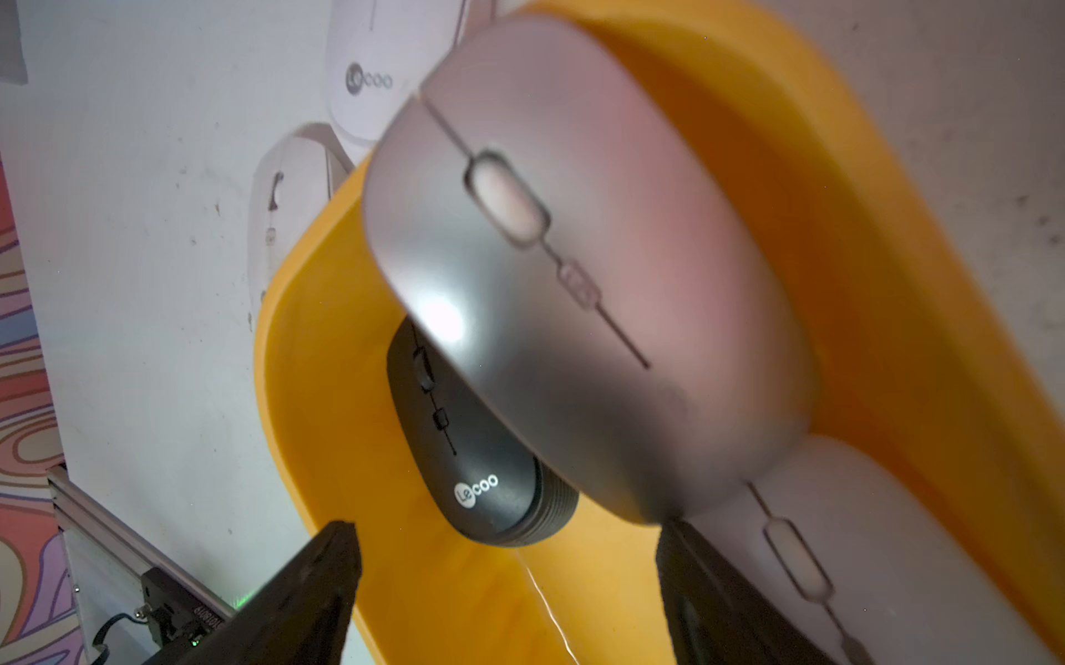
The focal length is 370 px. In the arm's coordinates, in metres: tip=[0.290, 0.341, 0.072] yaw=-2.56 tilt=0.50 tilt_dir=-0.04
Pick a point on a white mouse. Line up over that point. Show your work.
White mouse: at (297, 178)
Spot straight below the gripper: (582, 435)
Offset right in the image ~ -0.127 m
Offset up in the image ~ 0.099 m
Image right, in the arm's axes = (cos(yaw), sin(yaw)) = (cos(-2.56), sin(-2.56)) = (-0.836, -0.549)
Image up, in the arm's axes = (-sin(yaw), cos(yaw)) = (0.549, -0.836)
Move = offset right * image right + offset up * image up = -0.127 * (-0.836, -0.549) + 0.099 * (0.549, -0.836) = (0.161, -0.013) m
New position = tip + move = (0.290, 0.341) + (0.161, -0.013) = (0.451, 0.328) m
Length of the move = sqrt(0.161**2 + (-0.013)**2) = 0.162 m
Lined up already (within 0.02 m)? 0.162 >= 0.02, so no
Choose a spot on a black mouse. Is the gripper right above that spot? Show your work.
Black mouse: at (501, 497)
Spot straight below the gripper: (582, 435)
Offset right in the image ~ -0.022 m
Offset up in the image ~ -0.015 m
Image right, in the arm's axes = (cos(yaw), sin(yaw)) = (cos(-2.56), sin(-2.56)) = (-0.836, -0.549)
Image up, in the arm's axes = (-sin(yaw), cos(yaw)) = (0.549, -0.836)
Move = offset right * image right + offset up * image up = -0.022 * (-0.836, -0.549) + (-0.015) * (0.549, -0.836) = (0.010, 0.025) m
New position = tip + move = (0.290, 0.341) + (0.010, 0.025) = (0.300, 0.366) m
Length of the move = sqrt(0.010**2 + 0.025**2) = 0.027 m
Lined up (within 0.02 m)? 0.027 >= 0.02, so no
